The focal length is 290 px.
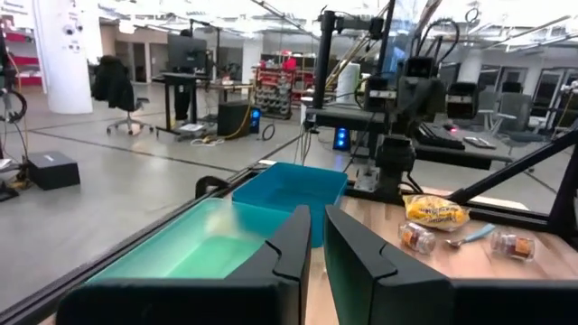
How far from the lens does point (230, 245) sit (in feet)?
1.611

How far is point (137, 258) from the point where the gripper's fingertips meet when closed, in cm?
32.6

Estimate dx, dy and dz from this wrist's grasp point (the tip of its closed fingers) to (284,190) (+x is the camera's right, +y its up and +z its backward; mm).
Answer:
(-29, -46, -635)

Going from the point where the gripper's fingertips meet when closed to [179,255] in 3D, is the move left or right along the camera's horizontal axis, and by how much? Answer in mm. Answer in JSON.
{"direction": "left", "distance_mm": 176}

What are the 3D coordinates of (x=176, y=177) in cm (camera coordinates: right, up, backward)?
(-123.6, -13.0, -313.7)

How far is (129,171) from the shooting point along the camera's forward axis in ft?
10.498

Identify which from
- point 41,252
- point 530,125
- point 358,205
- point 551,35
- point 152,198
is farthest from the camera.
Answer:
point 530,125

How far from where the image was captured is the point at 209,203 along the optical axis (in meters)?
0.496

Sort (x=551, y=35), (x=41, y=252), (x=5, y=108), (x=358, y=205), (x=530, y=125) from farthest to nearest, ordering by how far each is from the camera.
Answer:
1. (x=530, y=125)
2. (x=551, y=35)
3. (x=5, y=108)
4. (x=41, y=252)
5. (x=358, y=205)

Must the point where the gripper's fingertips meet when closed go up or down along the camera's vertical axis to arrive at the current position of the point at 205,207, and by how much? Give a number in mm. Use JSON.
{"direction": "down", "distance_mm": 51}

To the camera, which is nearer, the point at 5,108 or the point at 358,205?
the point at 358,205

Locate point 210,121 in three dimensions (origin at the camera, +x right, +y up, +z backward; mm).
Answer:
(-1455, 791, -5271)

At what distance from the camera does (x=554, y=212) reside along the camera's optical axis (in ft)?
2.056

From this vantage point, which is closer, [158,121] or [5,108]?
[5,108]

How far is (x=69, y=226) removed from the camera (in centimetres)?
209.0

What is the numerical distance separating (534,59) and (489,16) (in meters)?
0.935

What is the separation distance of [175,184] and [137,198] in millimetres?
418

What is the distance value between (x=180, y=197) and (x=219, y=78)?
293.6 cm

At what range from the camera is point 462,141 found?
3.984ft

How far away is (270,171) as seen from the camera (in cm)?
70.6

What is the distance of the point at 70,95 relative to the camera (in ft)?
15.011

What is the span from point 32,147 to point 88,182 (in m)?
1.503

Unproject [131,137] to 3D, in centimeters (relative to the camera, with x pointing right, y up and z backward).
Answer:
(-241.9, 41.7, -439.1)

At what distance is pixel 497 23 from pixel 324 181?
482.4 centimetres

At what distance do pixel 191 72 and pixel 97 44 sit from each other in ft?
5.781

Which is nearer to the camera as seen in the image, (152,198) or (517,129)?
(152,198)

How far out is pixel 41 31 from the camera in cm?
412.4
